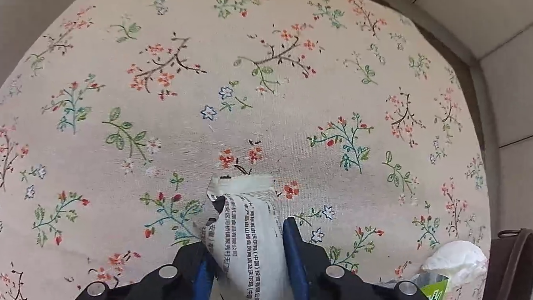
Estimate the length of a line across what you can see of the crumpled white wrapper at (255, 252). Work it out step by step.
Physical span: about 2.9 cm
Opposite edges: (215, 260), (283, 248)
Span in pixels = sqrt((283 - 215)^2 + (260 - 248)^2) = 69 px
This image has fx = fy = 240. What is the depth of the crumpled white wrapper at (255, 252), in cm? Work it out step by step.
Distance from the camera = focal length * physical span / span in pixels = 240 * 2.9 / 69 = 10.1 cm
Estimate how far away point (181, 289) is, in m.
0.073
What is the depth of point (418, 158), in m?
0.178
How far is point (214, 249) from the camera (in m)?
0.095
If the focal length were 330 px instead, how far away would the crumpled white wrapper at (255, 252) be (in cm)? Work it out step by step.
Distance from the camera = focal length * physical span / span in pixels = 330 * 2.9 / 69 = 13.9 cm
